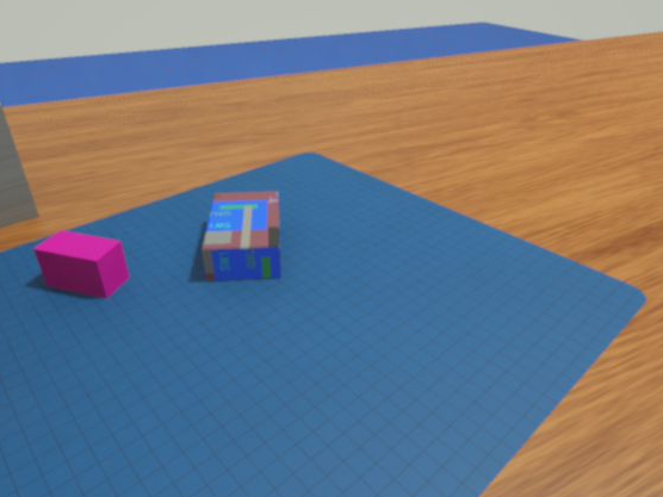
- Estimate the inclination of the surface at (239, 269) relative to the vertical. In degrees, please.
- 0°
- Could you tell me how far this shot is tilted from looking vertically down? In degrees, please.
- 57°
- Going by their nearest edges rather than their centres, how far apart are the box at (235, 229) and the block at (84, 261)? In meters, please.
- 0.042m
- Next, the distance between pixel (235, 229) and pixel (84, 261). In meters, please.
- 0.077m
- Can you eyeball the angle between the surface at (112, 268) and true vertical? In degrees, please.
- 0°
